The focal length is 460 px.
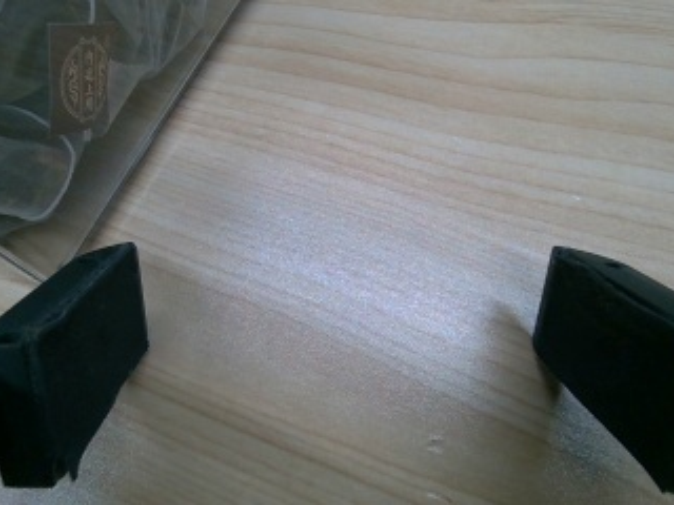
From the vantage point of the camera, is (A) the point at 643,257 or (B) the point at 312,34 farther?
(B) the point at 312,34

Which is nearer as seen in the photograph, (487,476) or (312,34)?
(487,476)

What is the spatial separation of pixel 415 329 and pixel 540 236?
0.040m

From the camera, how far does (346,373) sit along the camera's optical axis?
9.6 cm

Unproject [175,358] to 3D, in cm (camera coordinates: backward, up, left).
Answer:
(-9.5, -2.3, 3.4)

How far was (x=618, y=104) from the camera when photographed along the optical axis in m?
0.134

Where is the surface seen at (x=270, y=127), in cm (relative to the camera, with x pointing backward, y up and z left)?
(-12.3, 3.4, 1.8)

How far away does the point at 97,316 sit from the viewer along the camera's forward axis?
0.068m

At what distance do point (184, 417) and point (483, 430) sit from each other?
60 mm

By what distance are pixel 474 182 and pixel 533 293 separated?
31 mm

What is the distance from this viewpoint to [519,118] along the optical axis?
12.9 cm

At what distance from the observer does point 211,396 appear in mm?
92

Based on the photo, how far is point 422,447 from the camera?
0.299ft

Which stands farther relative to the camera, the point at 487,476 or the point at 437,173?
the point at 437,173

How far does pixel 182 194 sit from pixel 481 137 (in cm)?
8.0

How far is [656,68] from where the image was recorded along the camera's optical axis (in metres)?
0.141

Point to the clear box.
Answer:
(13,104)

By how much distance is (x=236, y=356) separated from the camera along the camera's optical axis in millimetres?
96
